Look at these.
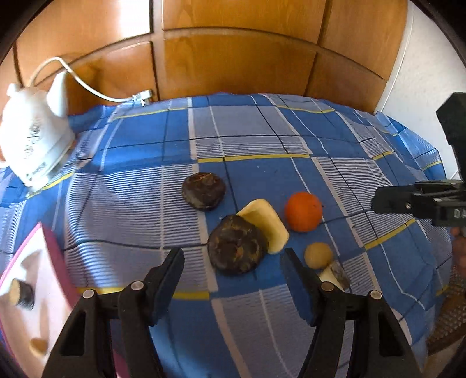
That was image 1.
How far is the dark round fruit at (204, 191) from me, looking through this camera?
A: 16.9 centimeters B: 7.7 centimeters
A: 16.9 centimeters
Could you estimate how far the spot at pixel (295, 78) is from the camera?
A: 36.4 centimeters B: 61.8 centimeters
A: 36.4 centimeters
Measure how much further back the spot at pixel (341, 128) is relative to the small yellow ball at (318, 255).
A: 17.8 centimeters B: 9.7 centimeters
A: 17.8 centimeters
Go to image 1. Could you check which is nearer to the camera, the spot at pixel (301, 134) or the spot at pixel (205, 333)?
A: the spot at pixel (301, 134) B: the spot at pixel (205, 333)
B: the spot at pixel (205, 333)
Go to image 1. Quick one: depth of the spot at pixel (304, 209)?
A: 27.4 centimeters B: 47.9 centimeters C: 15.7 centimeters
C: 15.7 centimeters
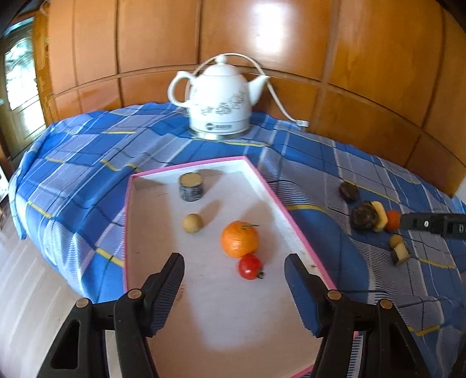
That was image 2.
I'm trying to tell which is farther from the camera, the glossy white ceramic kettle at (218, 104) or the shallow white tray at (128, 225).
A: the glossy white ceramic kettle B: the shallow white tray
A: the glossy white ceramic kettle
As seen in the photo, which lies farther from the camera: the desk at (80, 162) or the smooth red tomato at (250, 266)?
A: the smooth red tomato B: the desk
B: the desk
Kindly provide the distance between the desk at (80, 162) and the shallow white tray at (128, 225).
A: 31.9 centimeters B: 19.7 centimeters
A: 31.9 centimeters
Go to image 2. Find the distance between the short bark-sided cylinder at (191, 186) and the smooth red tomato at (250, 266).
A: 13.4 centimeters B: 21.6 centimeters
A: 13.4 centimeters
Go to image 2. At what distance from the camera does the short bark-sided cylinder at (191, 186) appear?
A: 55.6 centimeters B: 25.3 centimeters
B: 25.3 centimeters
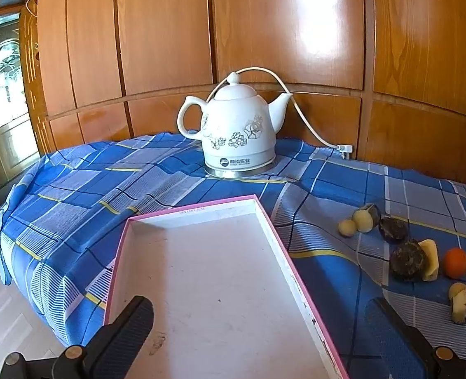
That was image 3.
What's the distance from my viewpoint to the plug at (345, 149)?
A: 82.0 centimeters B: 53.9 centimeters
B: 53.9 centimeters
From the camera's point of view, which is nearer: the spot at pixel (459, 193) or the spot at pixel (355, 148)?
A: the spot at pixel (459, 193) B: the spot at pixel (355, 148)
A: the spot at pixel (459, 193)
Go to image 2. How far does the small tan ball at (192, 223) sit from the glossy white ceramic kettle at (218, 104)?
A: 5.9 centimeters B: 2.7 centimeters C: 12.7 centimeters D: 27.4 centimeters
D: 27.4 centimeters
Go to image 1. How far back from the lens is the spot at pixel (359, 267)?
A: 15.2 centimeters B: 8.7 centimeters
A: 15.2 centimeters
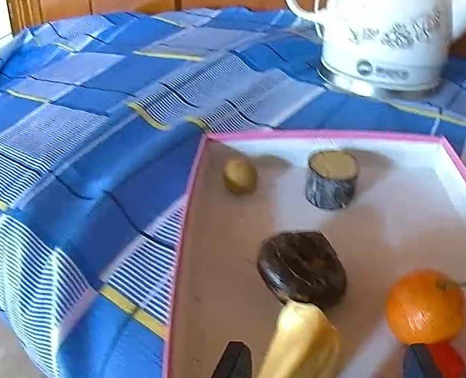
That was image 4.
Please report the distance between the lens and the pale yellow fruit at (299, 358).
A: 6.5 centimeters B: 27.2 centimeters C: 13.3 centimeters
C: 13.3 centimeters
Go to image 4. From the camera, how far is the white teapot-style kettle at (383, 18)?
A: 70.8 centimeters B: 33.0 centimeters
B: 33.0 centimeters
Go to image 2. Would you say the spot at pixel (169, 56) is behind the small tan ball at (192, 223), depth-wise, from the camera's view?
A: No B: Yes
B: Yes
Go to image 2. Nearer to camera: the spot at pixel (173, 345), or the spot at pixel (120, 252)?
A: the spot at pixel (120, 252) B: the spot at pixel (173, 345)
B: the spot at pixel (173, 345)
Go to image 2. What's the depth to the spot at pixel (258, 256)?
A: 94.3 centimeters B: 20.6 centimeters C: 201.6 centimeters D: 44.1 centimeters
B: 20.6 centimeters
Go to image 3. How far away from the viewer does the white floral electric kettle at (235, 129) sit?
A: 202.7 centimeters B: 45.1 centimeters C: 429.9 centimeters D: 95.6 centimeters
B: 45.1 centimeters
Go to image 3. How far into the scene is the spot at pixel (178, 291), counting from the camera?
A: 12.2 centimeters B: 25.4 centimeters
B: 25.4 centimeters
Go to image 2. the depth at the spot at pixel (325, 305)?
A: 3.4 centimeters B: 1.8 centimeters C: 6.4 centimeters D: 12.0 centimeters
C: 6.4 centimeters
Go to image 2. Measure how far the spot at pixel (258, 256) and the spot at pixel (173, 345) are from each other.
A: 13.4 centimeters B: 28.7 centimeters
A: 13.4 centimeters
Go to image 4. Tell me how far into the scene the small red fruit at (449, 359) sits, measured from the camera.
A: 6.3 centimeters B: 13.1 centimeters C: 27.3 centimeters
B: 13.1 centimeters
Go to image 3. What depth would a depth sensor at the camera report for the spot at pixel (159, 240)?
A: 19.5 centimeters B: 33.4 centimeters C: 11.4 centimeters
B: 33.4 centimeters
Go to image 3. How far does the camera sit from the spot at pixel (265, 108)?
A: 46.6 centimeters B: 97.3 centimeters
A: 46.6 centimeters
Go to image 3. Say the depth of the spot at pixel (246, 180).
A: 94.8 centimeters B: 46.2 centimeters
B: 46.2 centimeters
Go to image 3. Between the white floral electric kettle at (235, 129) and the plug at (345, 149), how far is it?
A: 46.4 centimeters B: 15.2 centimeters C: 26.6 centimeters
C: 26.6 centimeters
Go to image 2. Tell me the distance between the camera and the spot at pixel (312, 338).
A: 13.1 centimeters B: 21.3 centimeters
A: 13.1 centimeters
